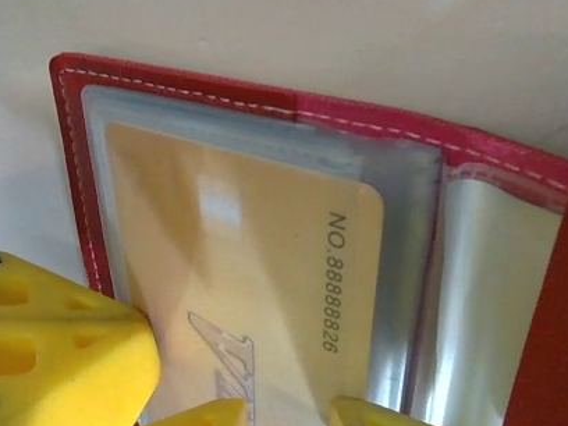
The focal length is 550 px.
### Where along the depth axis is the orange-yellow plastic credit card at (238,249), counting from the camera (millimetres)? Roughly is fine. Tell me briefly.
89 mm, roughly.

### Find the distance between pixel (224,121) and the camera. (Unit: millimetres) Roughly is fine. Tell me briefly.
Depth: 85 mm.

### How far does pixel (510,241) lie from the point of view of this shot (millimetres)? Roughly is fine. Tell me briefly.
It's about 68 mm away.

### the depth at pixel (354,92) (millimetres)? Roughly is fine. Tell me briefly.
Depth: 81 mm.

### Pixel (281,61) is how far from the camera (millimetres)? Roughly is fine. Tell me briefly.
It's 87 mm away.

